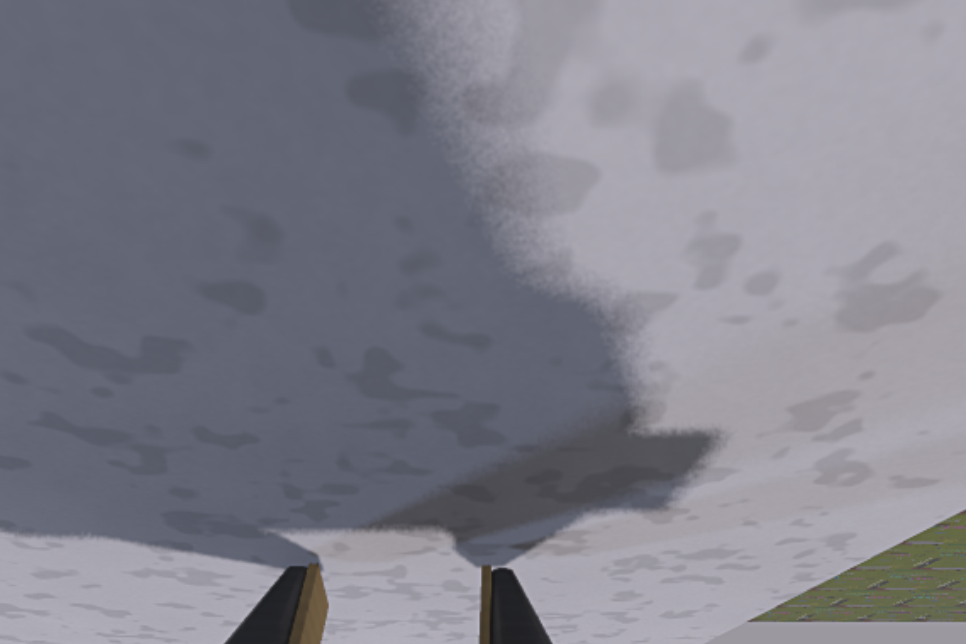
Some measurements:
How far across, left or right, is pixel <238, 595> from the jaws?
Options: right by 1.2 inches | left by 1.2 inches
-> left by 1.2 inches
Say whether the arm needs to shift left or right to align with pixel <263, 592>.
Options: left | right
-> left
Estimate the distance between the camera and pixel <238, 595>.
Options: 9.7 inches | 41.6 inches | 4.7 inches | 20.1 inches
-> 4.7 inches
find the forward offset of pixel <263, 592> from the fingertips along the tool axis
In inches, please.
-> 0.3 inches
